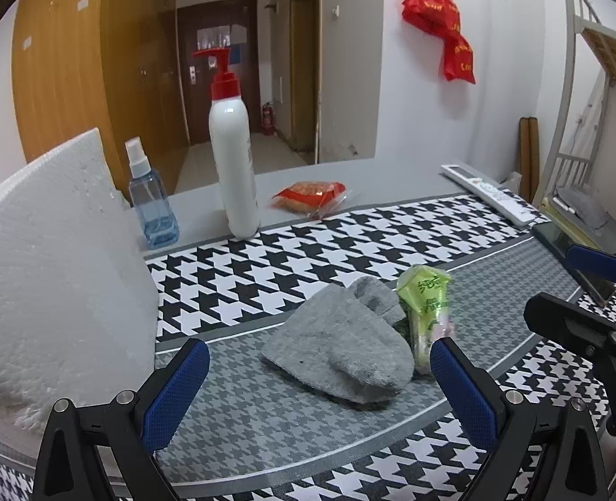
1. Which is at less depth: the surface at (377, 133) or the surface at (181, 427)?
the surface at (181, 427)
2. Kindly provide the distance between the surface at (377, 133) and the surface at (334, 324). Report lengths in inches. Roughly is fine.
49 inches
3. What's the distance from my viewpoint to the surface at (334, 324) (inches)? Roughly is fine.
7 inches
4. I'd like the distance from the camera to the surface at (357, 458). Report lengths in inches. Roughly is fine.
5 inches
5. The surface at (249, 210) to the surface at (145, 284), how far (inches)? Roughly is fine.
5 inches
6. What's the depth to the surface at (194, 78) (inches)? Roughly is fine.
105 inches
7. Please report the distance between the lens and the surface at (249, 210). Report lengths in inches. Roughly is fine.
10 inches
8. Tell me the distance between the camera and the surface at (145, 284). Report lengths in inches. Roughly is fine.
8 inches
